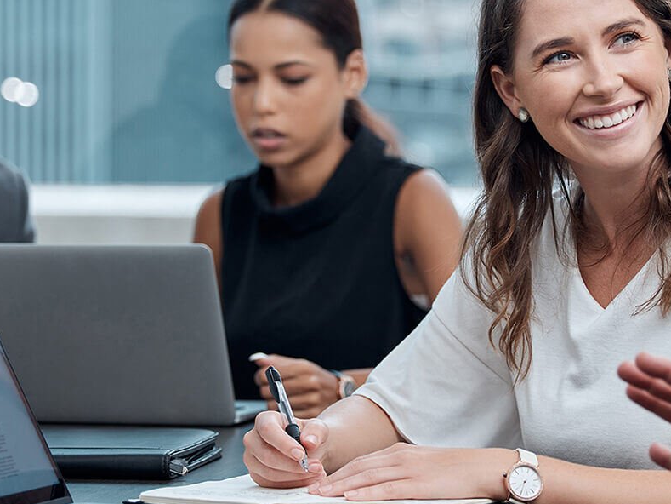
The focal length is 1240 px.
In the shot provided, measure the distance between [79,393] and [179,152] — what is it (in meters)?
2.23

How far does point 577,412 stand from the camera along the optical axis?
5.08ft

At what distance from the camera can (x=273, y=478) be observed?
4.76 ft

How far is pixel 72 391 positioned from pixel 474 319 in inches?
24.2

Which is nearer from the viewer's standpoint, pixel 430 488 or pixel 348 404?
pixel 430 488

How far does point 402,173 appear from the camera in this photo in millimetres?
2549

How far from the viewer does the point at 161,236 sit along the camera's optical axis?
3.63m

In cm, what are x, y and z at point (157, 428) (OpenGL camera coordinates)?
(-26, -26, -184)

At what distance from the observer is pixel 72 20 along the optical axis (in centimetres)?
410

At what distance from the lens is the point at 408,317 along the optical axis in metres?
2.53

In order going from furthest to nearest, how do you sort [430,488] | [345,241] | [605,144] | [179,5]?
1. [179,5]
2. [345,241]
3. [605,144]
4. [430,488]

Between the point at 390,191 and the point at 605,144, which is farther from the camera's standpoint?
the point at 390,191

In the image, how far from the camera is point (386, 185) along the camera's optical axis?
254cm

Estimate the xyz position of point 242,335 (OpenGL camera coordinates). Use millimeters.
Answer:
(-184, -165, -2506)

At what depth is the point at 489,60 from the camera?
179cm

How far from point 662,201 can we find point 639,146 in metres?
0.08

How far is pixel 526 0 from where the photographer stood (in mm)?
1678

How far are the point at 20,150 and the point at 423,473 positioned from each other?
311cm

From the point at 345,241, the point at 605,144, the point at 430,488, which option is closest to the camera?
the point at 430,488

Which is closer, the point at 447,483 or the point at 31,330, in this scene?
the point at 447,483

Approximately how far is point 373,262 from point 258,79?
47 centimetres

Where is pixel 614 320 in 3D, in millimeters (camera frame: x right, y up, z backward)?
(359, -89, -1571)

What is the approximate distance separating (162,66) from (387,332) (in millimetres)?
1848
